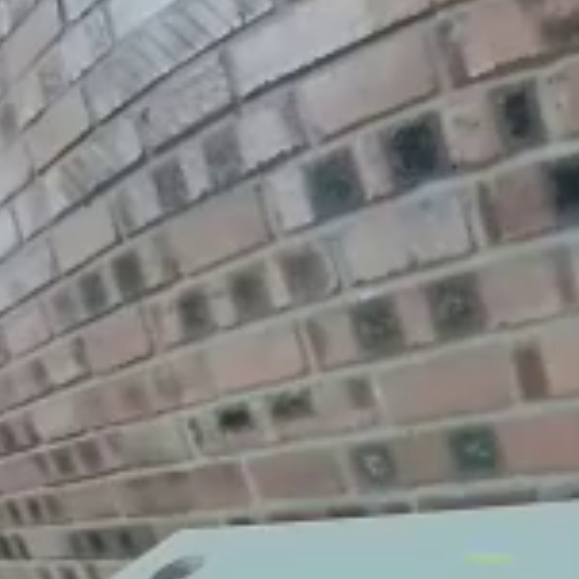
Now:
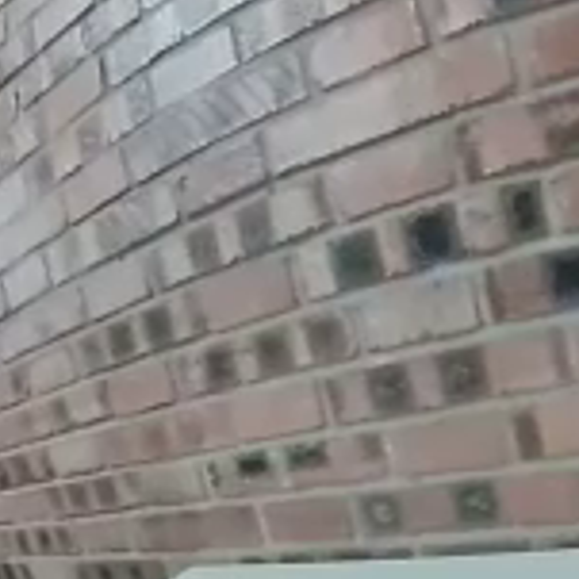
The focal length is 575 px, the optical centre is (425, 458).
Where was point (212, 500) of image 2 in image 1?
[197, 458]
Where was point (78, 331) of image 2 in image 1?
[50, 286]
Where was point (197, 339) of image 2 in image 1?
[170, 284]
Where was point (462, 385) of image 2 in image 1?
[455, 318]
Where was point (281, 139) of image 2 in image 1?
[248, 58]
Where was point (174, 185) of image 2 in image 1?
[138, 120]
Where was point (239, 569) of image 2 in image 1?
[227, 531]
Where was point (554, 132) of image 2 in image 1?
[549, 25]
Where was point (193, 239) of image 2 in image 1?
[160, 176]
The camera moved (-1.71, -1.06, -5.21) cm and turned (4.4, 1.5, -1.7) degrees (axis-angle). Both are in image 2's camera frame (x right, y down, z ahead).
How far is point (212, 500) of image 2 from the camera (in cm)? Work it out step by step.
Same point in image 1: (197, 458)
Lens distortion: too large to triangulate
Depth by eye ≈ 64.9 cm
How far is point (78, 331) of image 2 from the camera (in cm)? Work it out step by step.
Same point in image 1: (50, 286)
Lens distortion: too large to triangulate
Depth by eye ≈ 65.8 cm
